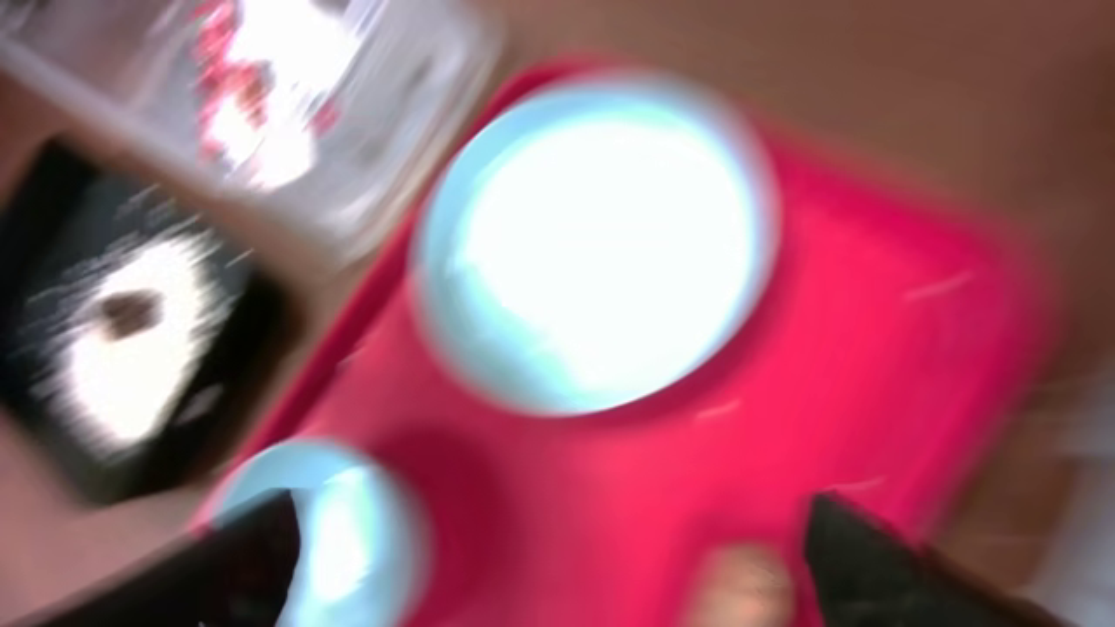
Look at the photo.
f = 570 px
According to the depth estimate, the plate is three hundred fifteen millimetres from the camera.
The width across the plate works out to two hundred one millimetres.
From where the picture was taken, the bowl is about three hundred seventeen millimetres away.
